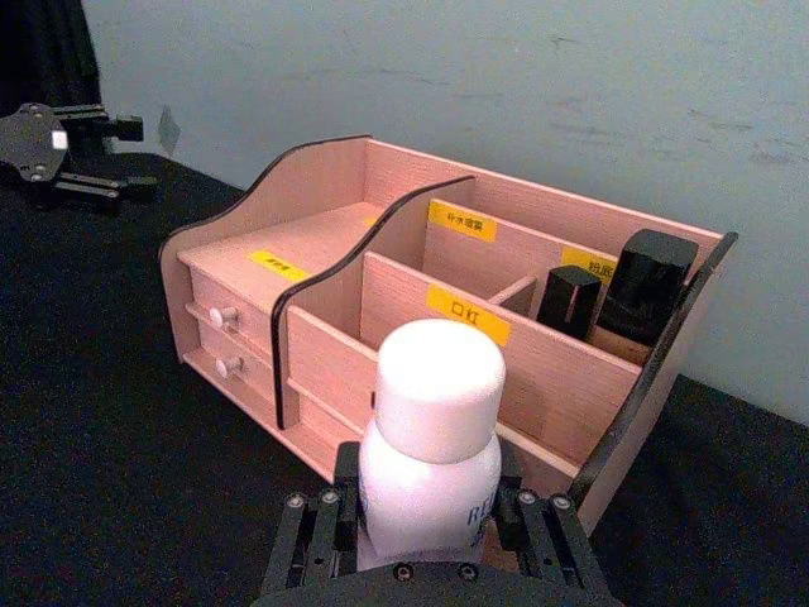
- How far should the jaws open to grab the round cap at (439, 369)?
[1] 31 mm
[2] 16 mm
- 1
